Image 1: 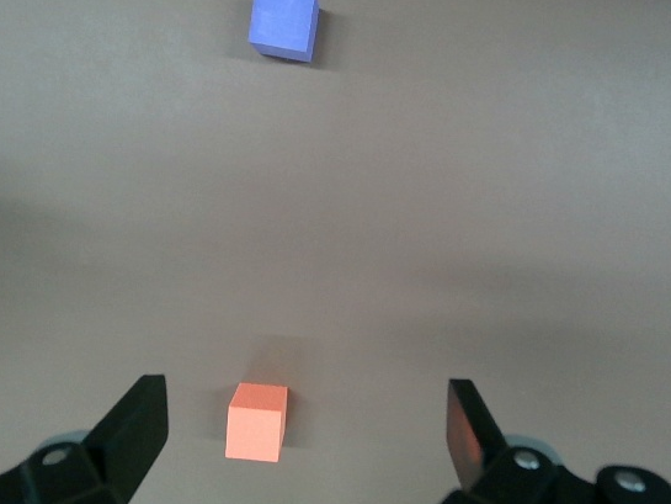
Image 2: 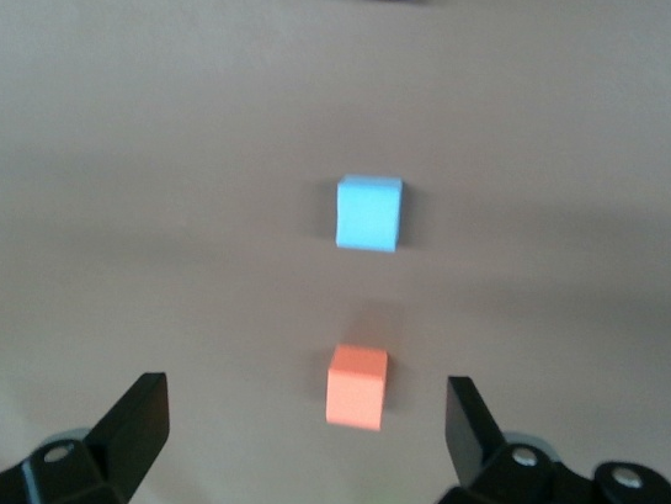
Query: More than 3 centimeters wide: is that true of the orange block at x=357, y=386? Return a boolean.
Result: true
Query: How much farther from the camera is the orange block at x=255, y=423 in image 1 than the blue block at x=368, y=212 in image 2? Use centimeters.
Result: 7.0
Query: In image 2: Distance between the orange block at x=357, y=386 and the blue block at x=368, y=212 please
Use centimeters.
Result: 19.7
